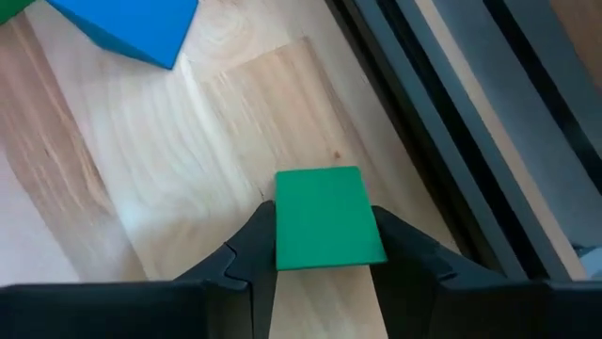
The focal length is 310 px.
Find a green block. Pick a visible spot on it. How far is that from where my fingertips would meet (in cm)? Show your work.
Where the fingertips would meet: at (329, 222), depth ≈ 10.9 cm
Green block: at (326, 230), depth ≈ 9.2 cm
Forward = object depth - fingertip depth = 9.2 - 10.9 = -1.7 cm
Right of the fingertips ≈ -0.3 cm
Down from the fingertips ≈ 0.0 cm
Total distance = sqrt(forward^2 + right^2 + down^2) = sqrt((-1.7)^2 + (-0.3)^2 + 0.0^2) = 1.7 cm
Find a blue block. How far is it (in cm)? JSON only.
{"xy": [136, 27], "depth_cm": 10.1}
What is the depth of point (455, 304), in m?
0.054
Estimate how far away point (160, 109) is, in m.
0.112
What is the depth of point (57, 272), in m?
0.104
